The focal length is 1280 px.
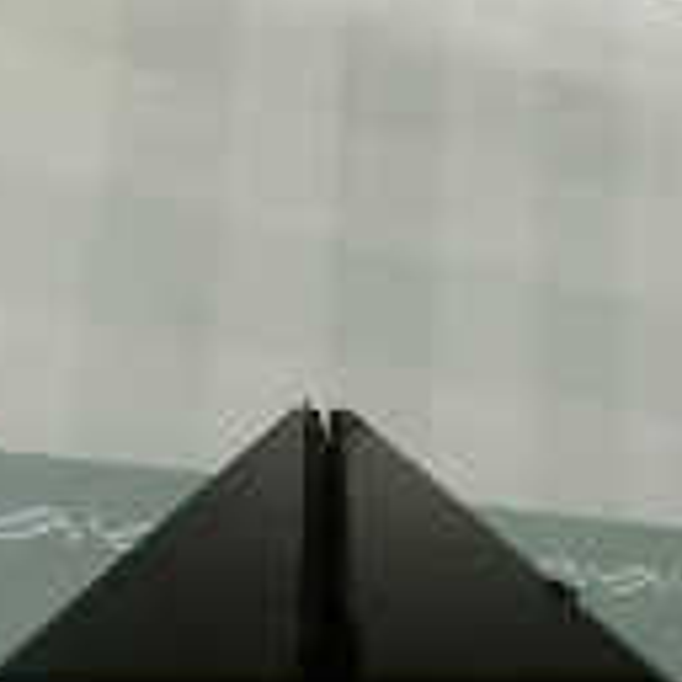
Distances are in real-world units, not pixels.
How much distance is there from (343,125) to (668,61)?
0.478ft

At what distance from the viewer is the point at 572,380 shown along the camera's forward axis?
434 millimetres

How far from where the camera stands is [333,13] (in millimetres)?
412

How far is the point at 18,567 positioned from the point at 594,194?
234 millimetres

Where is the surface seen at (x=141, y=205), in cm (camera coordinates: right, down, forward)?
(-5.8, -4.0, 37.2)

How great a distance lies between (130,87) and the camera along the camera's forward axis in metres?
0.376

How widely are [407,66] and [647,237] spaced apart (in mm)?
110

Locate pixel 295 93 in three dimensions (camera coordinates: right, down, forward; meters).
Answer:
(-0.014, -0.078, 0.401)

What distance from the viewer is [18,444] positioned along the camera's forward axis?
1.135 feet

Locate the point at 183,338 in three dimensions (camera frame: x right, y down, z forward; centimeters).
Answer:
(-4.6, -0.1, 37.3)

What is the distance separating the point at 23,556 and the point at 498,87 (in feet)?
0.727

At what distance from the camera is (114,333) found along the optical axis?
364 mm

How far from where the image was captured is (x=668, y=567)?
44.2 cm

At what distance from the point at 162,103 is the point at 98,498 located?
11.7cm

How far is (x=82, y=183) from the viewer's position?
1.196 feet

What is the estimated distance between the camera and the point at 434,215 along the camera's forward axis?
41.9 centimetres

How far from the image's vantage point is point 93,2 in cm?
37.3

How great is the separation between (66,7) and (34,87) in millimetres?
27
